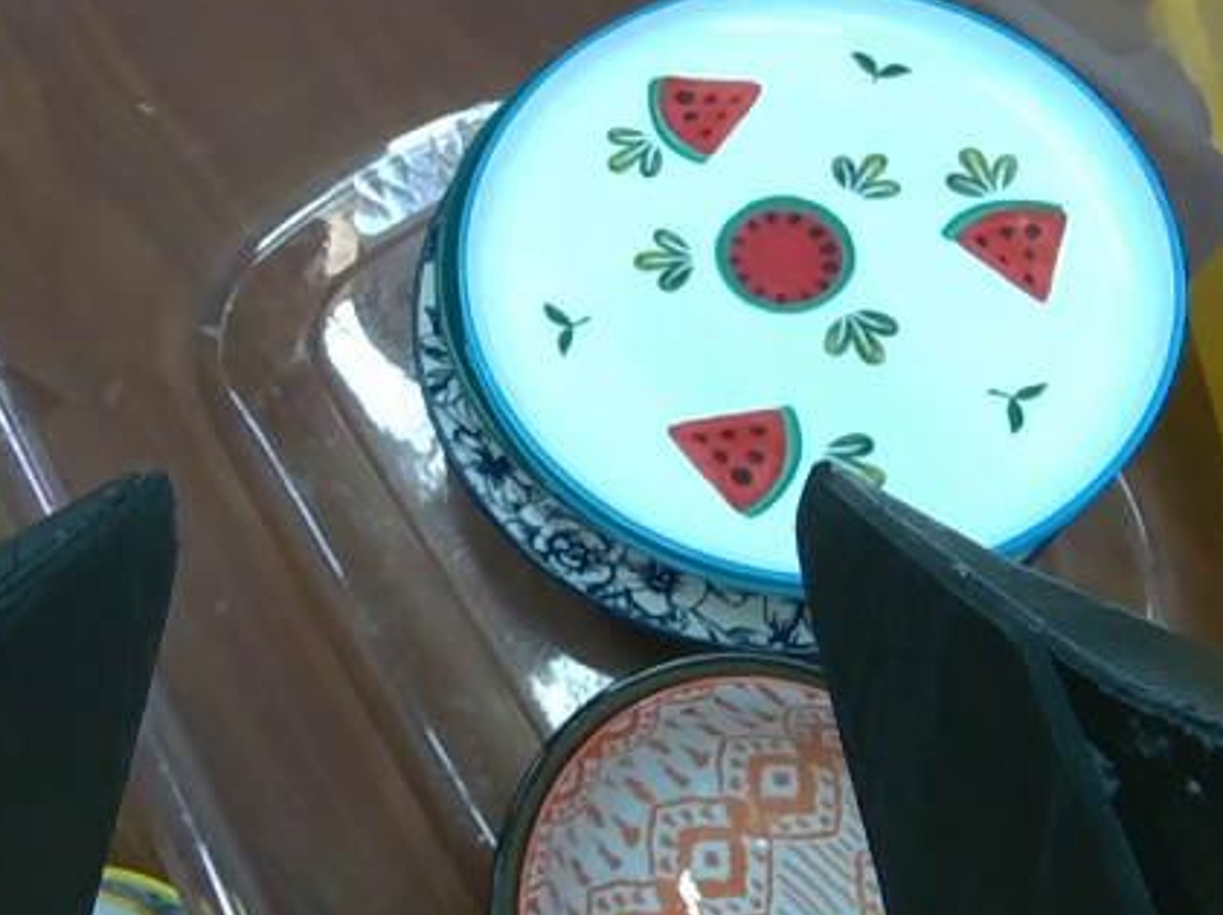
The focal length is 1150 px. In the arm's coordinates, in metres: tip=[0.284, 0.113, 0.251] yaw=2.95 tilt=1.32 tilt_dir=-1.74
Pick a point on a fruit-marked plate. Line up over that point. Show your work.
Fruit-marked plate: pixel (797, 222)
Spot straight below the gripper: (542, 729)
Error right in the image ~ 0.083 m
Error up in the image ~ 0.139 m
Image right, in the arm's axes = (cos(yaw), sin(yaw)) = (cos(2.95), sin(2.95)) = (-0.982, 0.190)
Image up, in the arm's axes = (-sin(yaw), cos(yaw)) = (-0.190, -0.982)
Move = error right * image right + error up * image up = 0.083 * (-0.982, 0.190) + 0.139 * (-0.190, -0.982) = (-0.108, -0.121) m
Goal = tip + move = (0.284, 0.113) + (-0.108, -0.121) = (0.176, -0.008) m
Distance to move = sqrt((-0.108)**2 + (-0.121)**2) = 0.162 m
Lined up before moving (within 0.02 m)? 0.162 >= 0.02, so no
